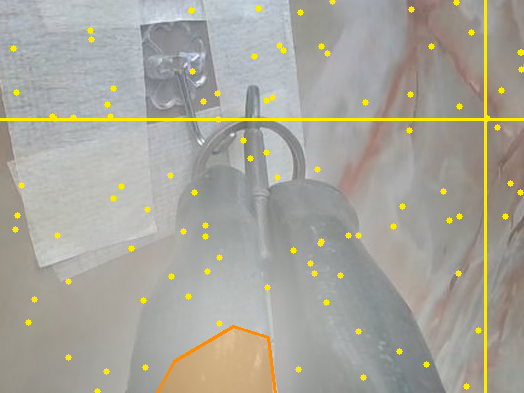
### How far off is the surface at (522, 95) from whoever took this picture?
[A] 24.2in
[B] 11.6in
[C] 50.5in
B

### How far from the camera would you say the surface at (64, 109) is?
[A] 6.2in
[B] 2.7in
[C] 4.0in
C

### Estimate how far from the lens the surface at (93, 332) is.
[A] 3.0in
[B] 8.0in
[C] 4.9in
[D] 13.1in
C

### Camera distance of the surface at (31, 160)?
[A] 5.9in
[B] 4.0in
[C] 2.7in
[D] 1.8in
B

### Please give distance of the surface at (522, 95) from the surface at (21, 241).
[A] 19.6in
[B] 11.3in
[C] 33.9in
B

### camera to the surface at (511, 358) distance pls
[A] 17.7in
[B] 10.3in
A

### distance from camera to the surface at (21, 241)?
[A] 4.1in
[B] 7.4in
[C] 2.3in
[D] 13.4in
A

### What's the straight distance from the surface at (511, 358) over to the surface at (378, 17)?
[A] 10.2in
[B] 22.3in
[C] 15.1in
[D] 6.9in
C

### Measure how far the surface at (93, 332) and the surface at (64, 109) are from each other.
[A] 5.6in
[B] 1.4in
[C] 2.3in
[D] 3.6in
C

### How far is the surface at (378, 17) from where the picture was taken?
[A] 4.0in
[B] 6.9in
B

